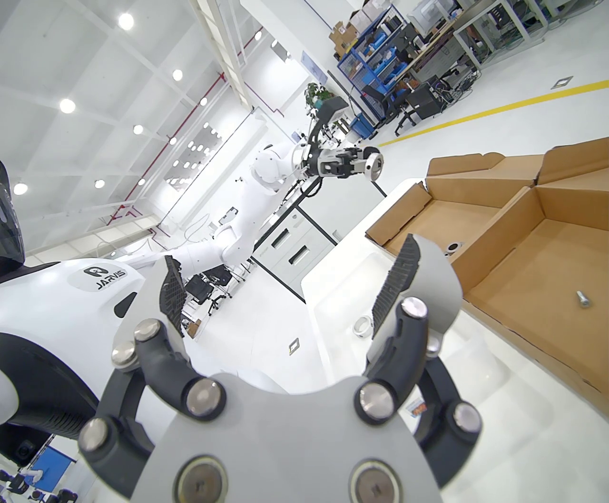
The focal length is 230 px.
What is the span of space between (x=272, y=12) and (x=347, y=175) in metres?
4.666

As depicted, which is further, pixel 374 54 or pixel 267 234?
pixel 374 54

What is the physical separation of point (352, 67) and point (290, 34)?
1149 millimetres

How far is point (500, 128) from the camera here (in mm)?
1741

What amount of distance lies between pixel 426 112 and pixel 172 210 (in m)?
5.796

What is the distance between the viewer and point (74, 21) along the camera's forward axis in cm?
224.4

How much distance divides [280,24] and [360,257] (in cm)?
460.5

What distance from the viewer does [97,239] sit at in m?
5.208

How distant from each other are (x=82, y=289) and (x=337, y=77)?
4748 mm

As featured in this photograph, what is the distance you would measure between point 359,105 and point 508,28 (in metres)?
2.301

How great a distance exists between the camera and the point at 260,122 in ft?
18.578

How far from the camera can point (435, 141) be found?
2562 millimetres

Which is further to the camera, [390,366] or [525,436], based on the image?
[525,436]

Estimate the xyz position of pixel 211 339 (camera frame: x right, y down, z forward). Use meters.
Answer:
(-1.362, 1.581, 3.807)

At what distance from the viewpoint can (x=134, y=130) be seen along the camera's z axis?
4.303m

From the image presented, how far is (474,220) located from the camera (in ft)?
1.536

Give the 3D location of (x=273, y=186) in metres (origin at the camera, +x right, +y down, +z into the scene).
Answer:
(-0.050, -0.138, 0.548)

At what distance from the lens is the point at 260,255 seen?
1.175 m

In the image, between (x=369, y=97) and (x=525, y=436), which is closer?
(x=525, y=436)

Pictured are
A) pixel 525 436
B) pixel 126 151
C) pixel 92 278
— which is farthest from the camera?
pixel 126 151

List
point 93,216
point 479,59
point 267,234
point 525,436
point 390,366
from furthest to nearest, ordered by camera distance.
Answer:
point 93,216 > point 479,59 > point 267,234 > point 525,436 > point 390,366

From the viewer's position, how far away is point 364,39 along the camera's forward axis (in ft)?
11.092

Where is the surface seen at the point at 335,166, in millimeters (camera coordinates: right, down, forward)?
(80, -152, 440)
